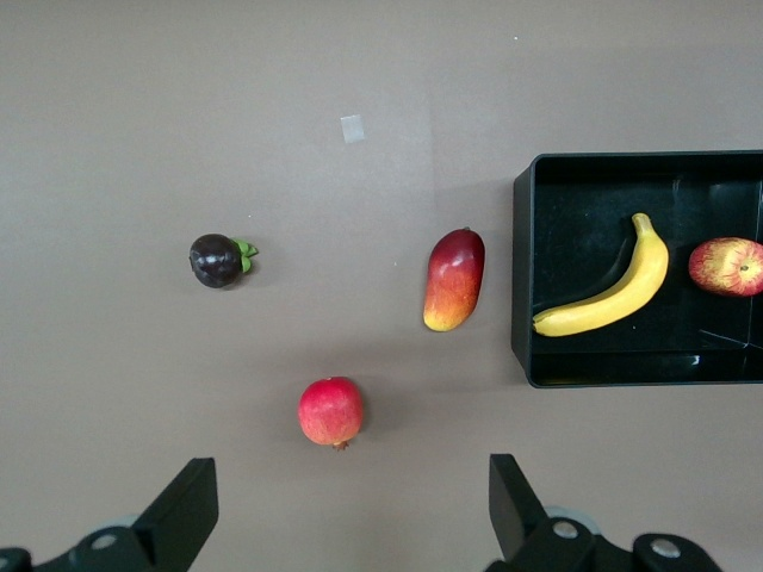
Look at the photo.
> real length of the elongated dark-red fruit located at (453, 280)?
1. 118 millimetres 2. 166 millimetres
1
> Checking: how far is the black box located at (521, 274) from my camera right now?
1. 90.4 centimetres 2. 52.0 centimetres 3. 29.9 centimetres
2
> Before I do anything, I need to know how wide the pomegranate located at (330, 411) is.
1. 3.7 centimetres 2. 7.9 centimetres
2
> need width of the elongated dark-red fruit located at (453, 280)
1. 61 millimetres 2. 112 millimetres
1
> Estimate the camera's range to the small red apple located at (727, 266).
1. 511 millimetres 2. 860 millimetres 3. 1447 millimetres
1
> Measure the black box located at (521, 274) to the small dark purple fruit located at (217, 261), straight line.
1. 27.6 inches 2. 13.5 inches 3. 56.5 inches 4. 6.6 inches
2
